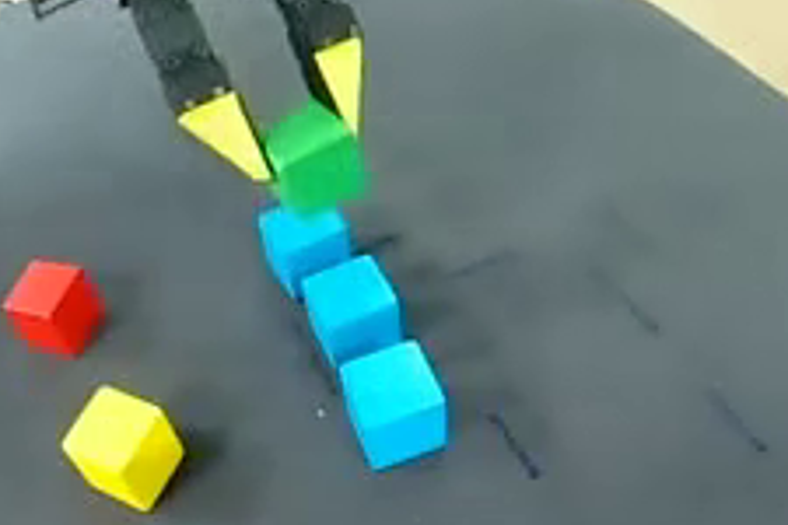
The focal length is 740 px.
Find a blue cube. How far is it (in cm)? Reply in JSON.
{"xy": [401, 411], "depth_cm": 25.2}
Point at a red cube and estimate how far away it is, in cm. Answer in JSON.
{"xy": [57, 309], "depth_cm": 28.6}
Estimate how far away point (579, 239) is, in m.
0.344
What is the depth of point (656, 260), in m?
0.336
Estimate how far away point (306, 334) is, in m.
0.310
